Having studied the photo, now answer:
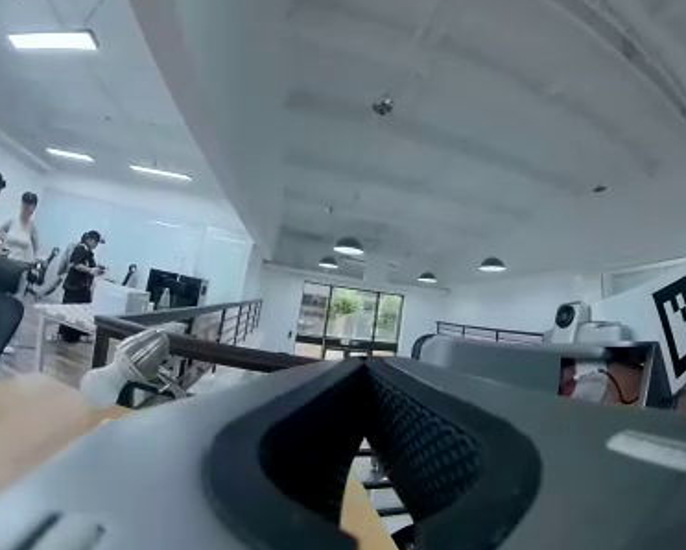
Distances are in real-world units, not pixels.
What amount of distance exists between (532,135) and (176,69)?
4037 millimetres

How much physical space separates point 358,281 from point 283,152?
3594 millimetres

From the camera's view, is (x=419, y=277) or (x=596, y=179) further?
(x=419, y=277)

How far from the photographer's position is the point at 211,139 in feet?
5.464

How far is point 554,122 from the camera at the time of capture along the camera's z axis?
262.4 cm

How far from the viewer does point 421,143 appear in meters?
3.717

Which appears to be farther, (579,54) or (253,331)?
(253,331)

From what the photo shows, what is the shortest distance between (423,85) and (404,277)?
5.248 m

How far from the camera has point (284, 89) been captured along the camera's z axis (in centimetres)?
289.1

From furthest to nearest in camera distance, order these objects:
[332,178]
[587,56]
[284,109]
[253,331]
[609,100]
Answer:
[253,331], [332,178], [284,109], [609,100], [587,56]

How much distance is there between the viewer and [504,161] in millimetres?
3743

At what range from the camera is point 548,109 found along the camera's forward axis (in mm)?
2444

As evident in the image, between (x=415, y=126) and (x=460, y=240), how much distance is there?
407.0cm

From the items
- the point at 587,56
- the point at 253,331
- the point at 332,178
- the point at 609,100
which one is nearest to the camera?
the point at 587,56

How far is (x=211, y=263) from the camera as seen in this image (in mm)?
5387

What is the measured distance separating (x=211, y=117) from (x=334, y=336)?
5928 mm

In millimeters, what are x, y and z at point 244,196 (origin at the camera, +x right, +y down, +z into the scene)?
(-1077, -822, 2858)

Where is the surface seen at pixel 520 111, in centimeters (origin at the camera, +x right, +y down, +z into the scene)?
(215.6, -191.3, 260.3)

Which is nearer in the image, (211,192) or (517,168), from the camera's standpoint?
(517,168)

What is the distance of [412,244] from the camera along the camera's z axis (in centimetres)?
726.6

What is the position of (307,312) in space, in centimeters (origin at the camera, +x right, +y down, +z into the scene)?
(-86.5, 91.8, 678.1)

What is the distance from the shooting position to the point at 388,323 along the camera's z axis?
22.761 feet

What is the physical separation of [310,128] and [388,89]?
146.5cm
